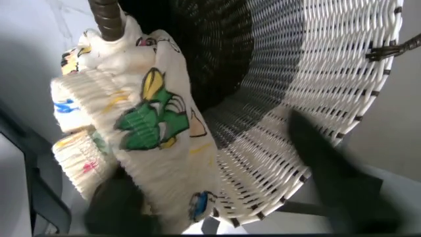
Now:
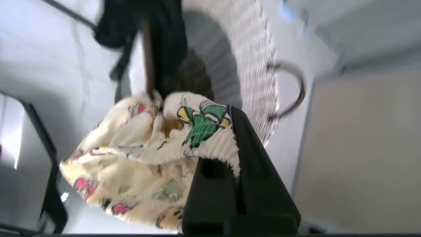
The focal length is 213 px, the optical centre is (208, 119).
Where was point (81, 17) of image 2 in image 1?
out of view
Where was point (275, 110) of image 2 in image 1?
[390, 39]
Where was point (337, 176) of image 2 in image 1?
[412, 119]
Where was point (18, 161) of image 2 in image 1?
out of view
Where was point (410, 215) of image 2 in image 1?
out of view
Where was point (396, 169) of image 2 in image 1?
out of view
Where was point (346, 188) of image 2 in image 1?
out of view
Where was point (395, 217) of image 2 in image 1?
out of view
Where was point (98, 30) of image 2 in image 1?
out of view
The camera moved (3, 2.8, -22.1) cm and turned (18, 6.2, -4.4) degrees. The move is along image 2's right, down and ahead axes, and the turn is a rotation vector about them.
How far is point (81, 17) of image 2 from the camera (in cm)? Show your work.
In image 1: out of view, so can't triangulate
Estimated depth ≈ 72.9 cm
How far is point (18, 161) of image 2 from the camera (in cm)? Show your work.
In image 1: out of view, so can't triangulate
Estimated depth ≈ 43.0 cm
